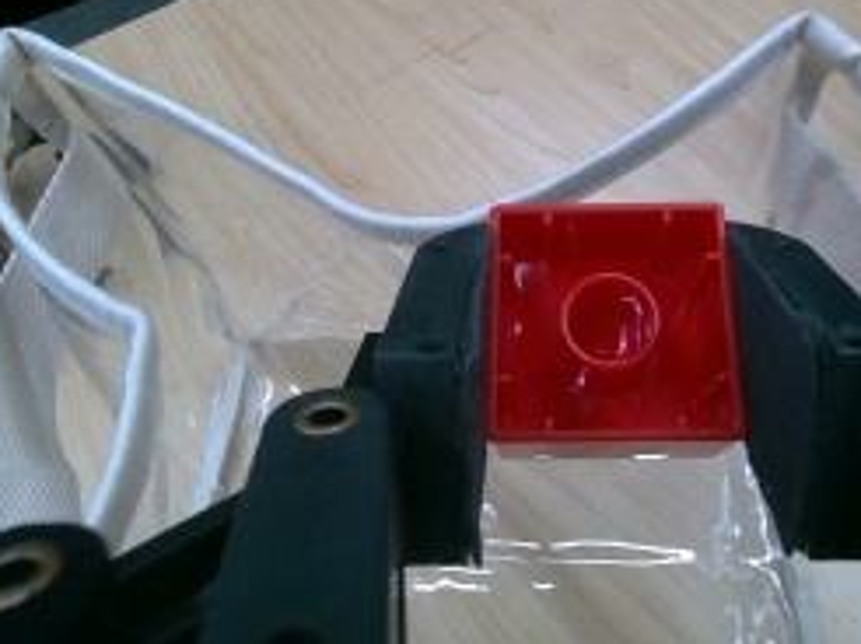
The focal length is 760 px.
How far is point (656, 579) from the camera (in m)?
0.299
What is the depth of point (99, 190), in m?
0.218
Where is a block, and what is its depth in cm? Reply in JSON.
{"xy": [607, 323], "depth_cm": 10.3}
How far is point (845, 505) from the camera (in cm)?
7.5
